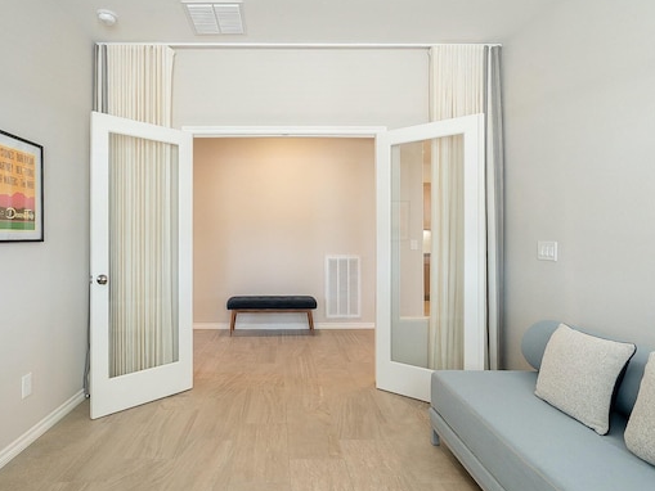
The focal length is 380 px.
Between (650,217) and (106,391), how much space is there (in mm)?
3414

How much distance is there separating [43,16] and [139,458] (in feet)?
9.13

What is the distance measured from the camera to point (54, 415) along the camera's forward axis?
2.43 m

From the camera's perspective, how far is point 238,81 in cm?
309

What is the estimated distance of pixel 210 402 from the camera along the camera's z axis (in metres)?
2.83

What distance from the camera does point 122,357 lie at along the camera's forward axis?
2.71 metres

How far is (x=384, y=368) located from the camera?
3195 millimetres

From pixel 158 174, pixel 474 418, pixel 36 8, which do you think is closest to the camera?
pixel 474 418

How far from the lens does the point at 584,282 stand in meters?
2.46

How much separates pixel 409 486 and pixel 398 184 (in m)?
2.08

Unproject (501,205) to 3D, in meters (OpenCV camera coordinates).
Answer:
(1.37, -0.33, 3.15)

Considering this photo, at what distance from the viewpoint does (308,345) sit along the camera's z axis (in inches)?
178

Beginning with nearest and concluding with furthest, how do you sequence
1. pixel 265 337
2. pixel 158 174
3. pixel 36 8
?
pixel 36 8 < pixel 158 174 < pixel 265 337

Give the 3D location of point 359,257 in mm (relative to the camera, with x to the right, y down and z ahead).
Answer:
(433, 167, 5392)

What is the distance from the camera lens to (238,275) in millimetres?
5226

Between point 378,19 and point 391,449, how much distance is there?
2.91 meters

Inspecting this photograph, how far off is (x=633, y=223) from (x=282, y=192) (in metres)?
3.92

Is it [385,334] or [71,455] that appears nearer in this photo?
[71,455]

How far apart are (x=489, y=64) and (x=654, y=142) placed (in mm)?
1535

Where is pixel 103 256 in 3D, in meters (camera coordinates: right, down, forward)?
(-1.57, 0.08, 2.54)

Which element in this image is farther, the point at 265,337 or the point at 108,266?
the point at 265,337

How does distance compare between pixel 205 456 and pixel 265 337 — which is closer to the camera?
pixel 205 456

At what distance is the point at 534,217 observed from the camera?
287cm
